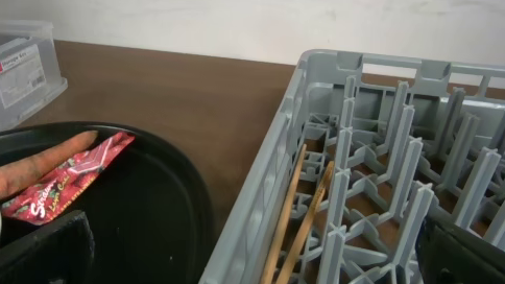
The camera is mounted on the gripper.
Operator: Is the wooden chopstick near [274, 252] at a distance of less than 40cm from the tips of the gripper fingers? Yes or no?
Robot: Yes
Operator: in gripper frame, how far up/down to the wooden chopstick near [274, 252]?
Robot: 13.6cm down
